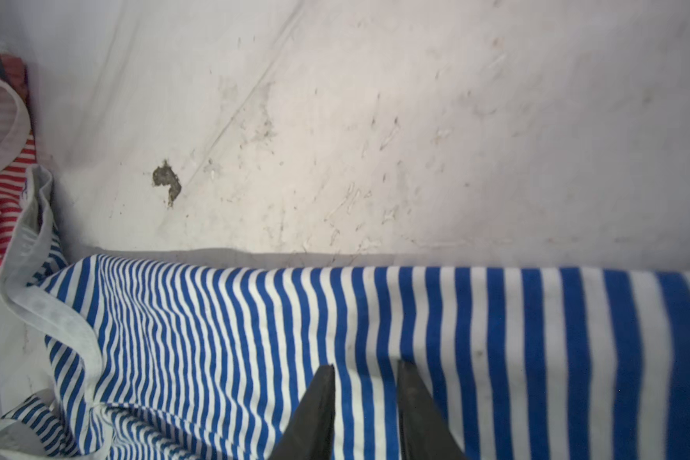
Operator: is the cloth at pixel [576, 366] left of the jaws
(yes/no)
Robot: No.
